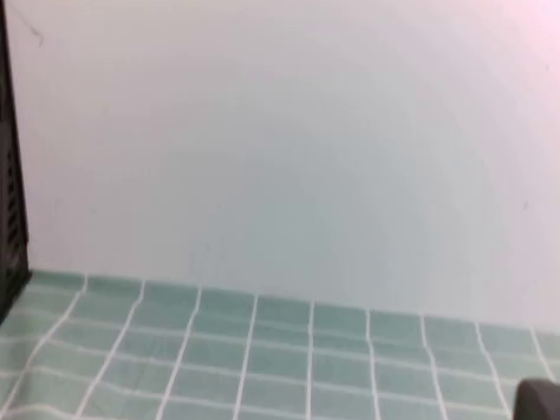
Query: From the camera's point of view, is the spot at x=278, y=19 or the spot at x=311, y=306 farther away?
Result: the spot at x=311, y=306
Query: How far into the scene is the spot at x=241, y=80, counting from the camera?
Result: approx. 0.53m
Query: Could you work out the distance between the spot at x=278, y=19 and the spot at x=476, y=137?
Result: approx. 0.17m
Query: Say the depth of the spot at x=285, y=325.
Result: approx. 0.57m
Query: depth from camera for the spot at x=38, y=198
Result: approx. 0.57m
Query: Give me the range from the camera to the spot at x=476, y=137.
Result: approx. 0.54m
